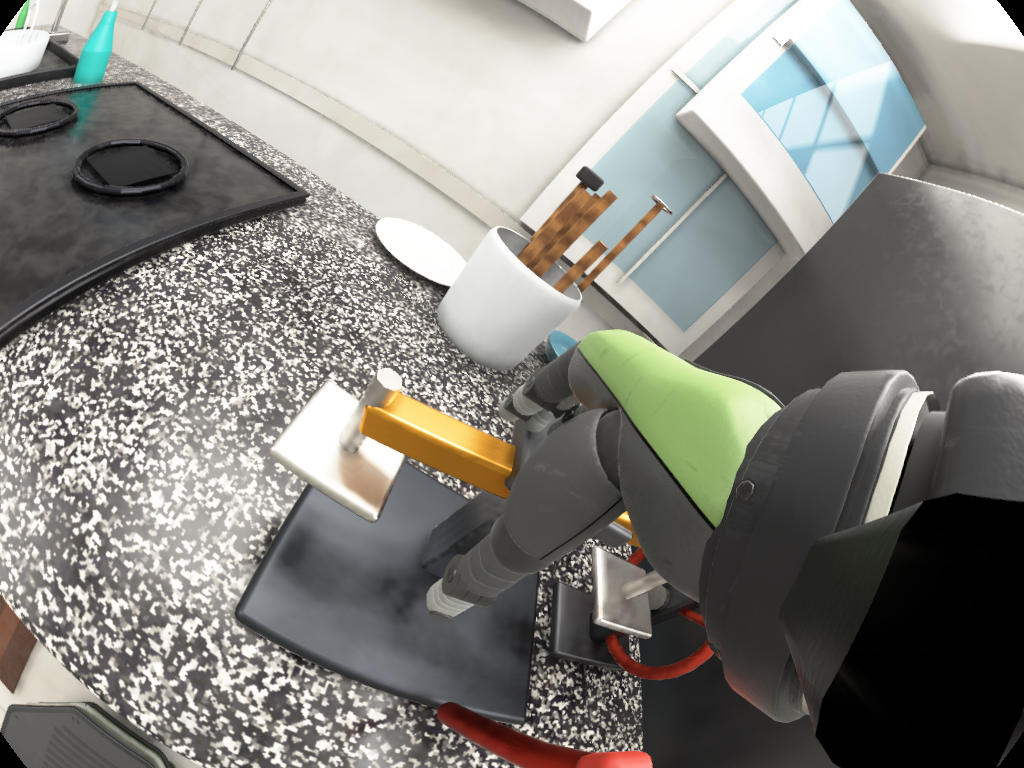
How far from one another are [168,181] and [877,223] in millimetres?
1362

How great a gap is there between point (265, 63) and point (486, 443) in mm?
1912

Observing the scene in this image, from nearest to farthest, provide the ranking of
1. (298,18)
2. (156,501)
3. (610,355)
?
(610,355) → (156,501) → (298,18)

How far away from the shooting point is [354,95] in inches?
41.21

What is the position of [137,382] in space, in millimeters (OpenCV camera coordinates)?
(-361, -1, 230)

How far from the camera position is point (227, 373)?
12.48 inches

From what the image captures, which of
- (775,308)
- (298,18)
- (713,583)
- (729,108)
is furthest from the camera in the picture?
(298,18)

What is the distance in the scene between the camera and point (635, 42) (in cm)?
86.0

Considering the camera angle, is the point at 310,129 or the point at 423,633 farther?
the point at 310,129

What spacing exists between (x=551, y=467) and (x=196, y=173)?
77.1 centimetres

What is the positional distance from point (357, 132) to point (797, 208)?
1.604 metres

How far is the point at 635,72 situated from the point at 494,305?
3.656ft

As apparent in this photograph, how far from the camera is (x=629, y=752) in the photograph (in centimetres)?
10.4

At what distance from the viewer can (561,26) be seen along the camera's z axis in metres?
0.853

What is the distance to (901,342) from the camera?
37.3 centimetres

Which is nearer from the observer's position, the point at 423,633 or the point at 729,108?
the point at 423,633

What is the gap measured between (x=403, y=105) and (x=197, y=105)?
743 millimetres

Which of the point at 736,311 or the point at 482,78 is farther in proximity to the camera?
the point at 736,311

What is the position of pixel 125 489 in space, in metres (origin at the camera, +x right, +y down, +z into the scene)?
(-0.314, 0.086, 0.177)

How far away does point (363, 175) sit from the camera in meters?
1.231

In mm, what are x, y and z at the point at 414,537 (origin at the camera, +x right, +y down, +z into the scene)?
(-95, 150, 335)

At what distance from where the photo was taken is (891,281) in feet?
1.392

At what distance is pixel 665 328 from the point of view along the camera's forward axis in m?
1.377
